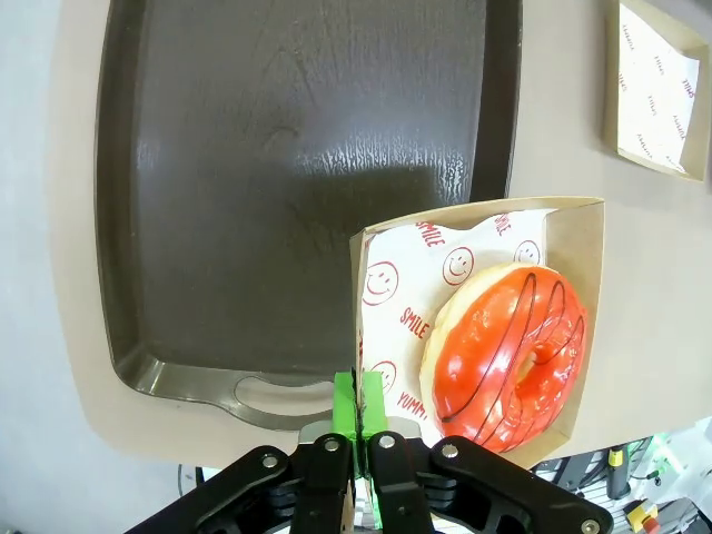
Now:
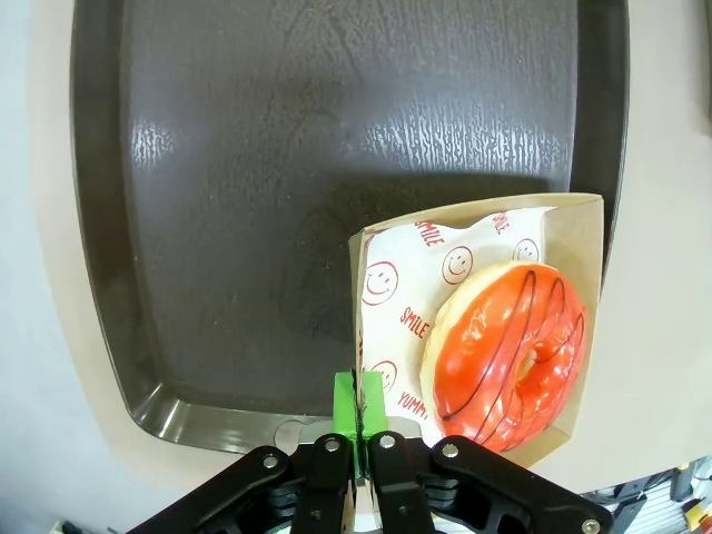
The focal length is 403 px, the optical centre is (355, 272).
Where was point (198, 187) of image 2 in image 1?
[190, 180]
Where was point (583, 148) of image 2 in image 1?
[482, 161]
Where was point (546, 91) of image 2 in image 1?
[454, 118]
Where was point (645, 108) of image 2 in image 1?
[540, 130]
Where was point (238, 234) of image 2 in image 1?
[218, 218]
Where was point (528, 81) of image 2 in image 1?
[441, 111]
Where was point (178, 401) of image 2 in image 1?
[156, 360]
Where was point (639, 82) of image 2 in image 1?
[535, 110]
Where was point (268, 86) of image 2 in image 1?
[248, 108]
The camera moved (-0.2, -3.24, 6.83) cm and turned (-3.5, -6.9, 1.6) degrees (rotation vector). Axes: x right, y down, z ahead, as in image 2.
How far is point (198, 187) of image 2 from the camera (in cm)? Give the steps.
Same point in image 1: (190, 180)
Lens distortion: too large to triangulate
Depth by eye ≈ 20.3 cm
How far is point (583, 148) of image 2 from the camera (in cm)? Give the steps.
Same point in image 1: (482, 161)
Lens distortion: too large to triangulate
Depth by eye ≈ 18.5 cm
